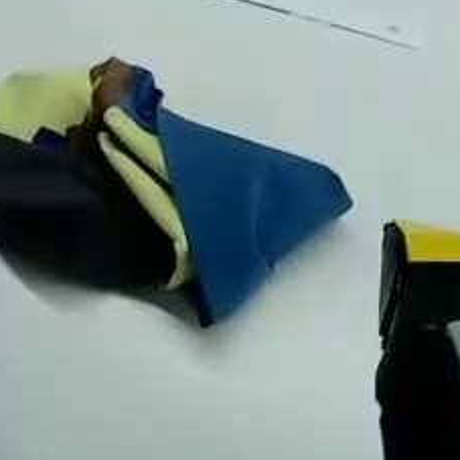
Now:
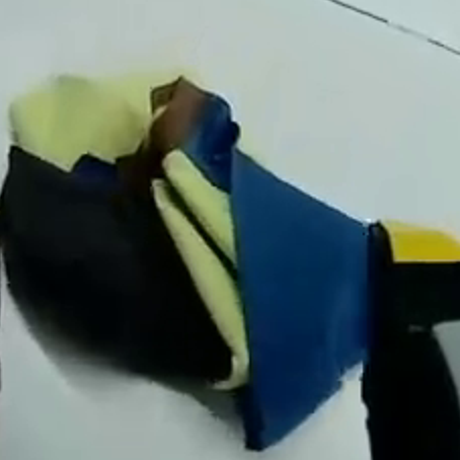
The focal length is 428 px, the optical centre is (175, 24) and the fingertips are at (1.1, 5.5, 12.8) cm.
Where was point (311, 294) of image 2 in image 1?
[229, 196]
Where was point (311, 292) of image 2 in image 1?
[229, 195]
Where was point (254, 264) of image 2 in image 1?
[182, 181]
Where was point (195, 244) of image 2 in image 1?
[135, 171]
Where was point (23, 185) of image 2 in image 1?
out of view
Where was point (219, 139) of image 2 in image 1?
[146, 99]
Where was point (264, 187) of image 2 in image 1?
[184, 129]
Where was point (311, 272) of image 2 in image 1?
[226, 180]
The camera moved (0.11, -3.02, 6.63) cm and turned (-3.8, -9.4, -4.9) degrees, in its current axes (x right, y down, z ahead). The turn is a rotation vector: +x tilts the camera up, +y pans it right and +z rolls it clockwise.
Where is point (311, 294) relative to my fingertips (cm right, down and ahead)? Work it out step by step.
In image 1: (229, 196)
Lens distortion: too large to triangulate
Estimated depth ≈ 14.0 cm
Right of the camera ≈ 5.4 cm
Down from the camera ≈ 10.8 cm
From the fingertips = (right, down, depth) - fingertips = (5.4, 10.8, 14.0) - (1.1, 5.5, 12.8) = (4.3, 5.3, 1.2) cm
Is that point where the fingertips would close? no
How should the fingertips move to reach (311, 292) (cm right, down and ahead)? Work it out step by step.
In image 1: (229, 195)
Lens distortion: too large to triangulate
Estimated depth ≈ 14.1 cm
Right of the camera ≈ 5.4 cm
Down from the camera ≈ 10.7 cm
From the fingertips = (right, down, depth) - fingertips = (5.4, 10.7, 14.1) - (1.1, 5.5, 12.8) = (4.3, 5.2, 1.3) cm
Is that point where the fingertips would close? no
